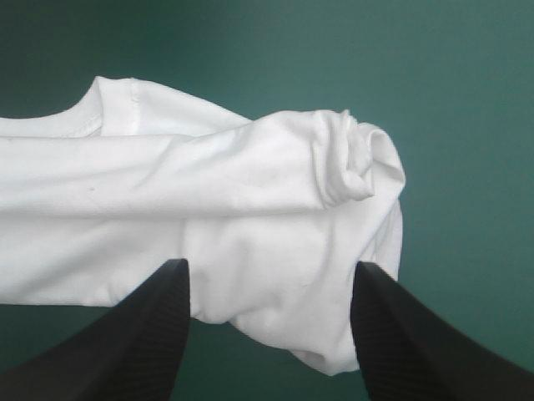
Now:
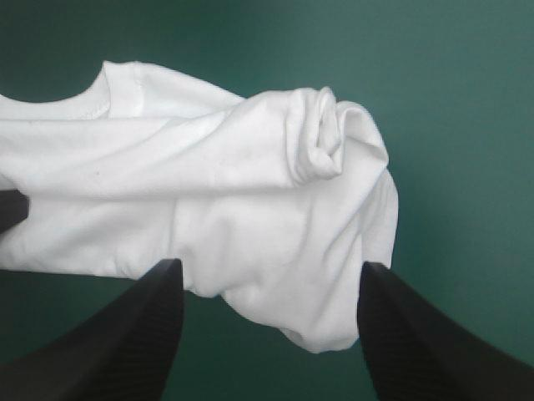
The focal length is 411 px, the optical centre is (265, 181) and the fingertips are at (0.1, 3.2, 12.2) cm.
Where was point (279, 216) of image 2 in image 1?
[299, 236]
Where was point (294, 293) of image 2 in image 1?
[316, 314]
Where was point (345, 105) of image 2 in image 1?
[368, 127]
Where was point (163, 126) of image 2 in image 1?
[168, 144]
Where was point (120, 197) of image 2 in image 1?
[120, 216]
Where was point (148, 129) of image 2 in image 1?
[152, 147]
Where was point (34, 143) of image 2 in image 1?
[15, 161]
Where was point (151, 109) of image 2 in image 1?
[148, 127]
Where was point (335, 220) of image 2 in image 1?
[358, 240]
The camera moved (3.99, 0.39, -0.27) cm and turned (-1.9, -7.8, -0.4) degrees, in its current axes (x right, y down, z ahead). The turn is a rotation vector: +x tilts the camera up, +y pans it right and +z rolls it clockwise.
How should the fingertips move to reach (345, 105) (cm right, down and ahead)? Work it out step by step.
Match in image 1: (368, 127)
Lens distortion: small
Without the rotation = (368, 127) rotated by (1.9, 7.8, 0.4) degrees = (431, 111)
Shift in x = 431 - 345 = 86 px
Pixels from centre = 431 - 265 = 166 px
Depth = (focal length * move right - pixels from centre * move ahead) / shift = (411 * 3.99 - 166 * (-0.27)) / 86 = (1639.89 - (-44.82)) / 86 = 1684.71 / 86 = 19.6 cm
Right of the camera = (x - centre x) * depth / focal length = (345 - 265) * 19.6 / 411 = 3.8 cm
Down from the camera = (y - centre y) * depth / focal length = (105 - 181) * 19.6 / 411 = -3.6 cm
From the fingertips = (right, down, depth) - fingertips = (3.8, -3.6, 19.6) - (0.1, 3.2, 12.2) = (3.7, -6.8, 7.4) cm
Is that point where the fingertips would close? no
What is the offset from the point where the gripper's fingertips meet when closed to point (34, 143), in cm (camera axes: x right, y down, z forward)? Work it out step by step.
Match in image 1: (15, 161)
Lens distortion: small
Without the rotation = (15, 161) rotated by (1.9, 7.8, 0.4) degrees = (86, 148)
Shift in x = 86 - 34 = 52 px
Pixels from centre = 86 - 265 = -179 px
Depth = (focal length * move right - pixels from centre * move ahead) / shift = (411 * 3.99 - (-179) * (-0.27)) / 52 = (1639.89 - 48.33) / 52 = 1591.56 / 52 = 30.6 cm
Right of the camera: about -17.0 cm
Down from the camera: about -2.8 cm
From the fingertips = (right, down, depth) - fingertips = (-17.0, -2.8, 30.6) - (0.1, 3.2, 12.2) = (-17.1, -6.0, 18.4) cm
Is that point where the fingertips would close? no
